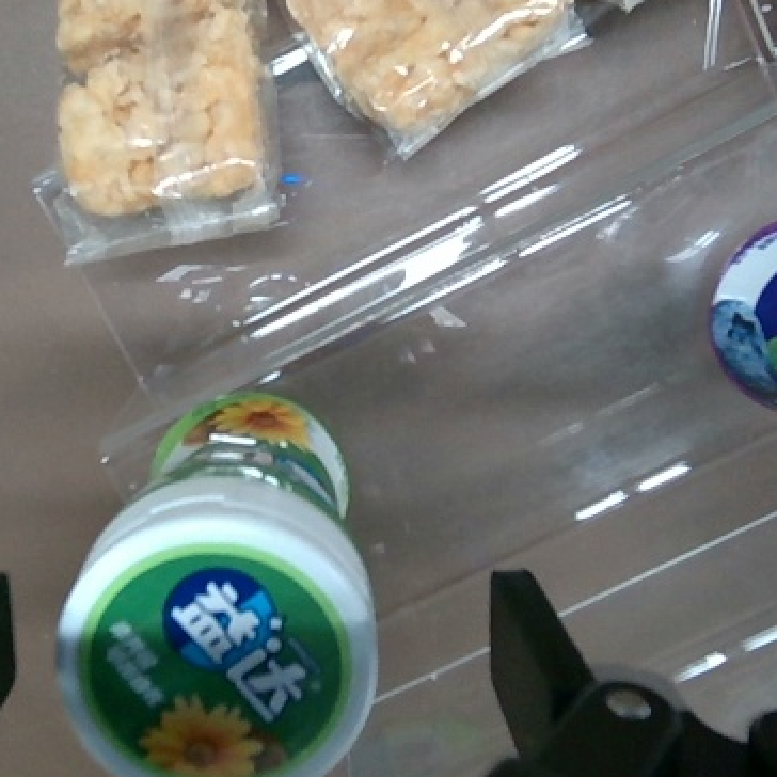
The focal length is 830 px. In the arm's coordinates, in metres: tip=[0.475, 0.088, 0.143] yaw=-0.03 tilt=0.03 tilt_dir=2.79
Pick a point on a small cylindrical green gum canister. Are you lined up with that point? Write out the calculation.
Small cylindrical green gum canister: at (218, 626)
Spot straight below the gripper: (258, 580)
Error right in the picture ≈ -0.004 m
Error up in the picture ≈ 0.002 m
Picture right, in the arm's axes = (cos(yaw), sin(yaw)) = (cos(-0.03), sin(-0.03)) = (1.000, -0.030)
Picture up, in the arm's axes = (-sin(yaw), cos(yaw)) = (0.030, 1.000)
Move = error right × picture right + error up × picture up = -0.004 × (1.000, -0.030) + 0.002 × (0.030, 1.000) = (-0.004, 0.002) m
New position = tip + move = (0.475, 0.088) + (-0.004, 0.002) = (0.471, 0.090) m
Distance to move = √((-0.004)² + 0.002²) = 0.004 m
Lined up (within 0.02 m)? 0.004 < 0.02, so yes
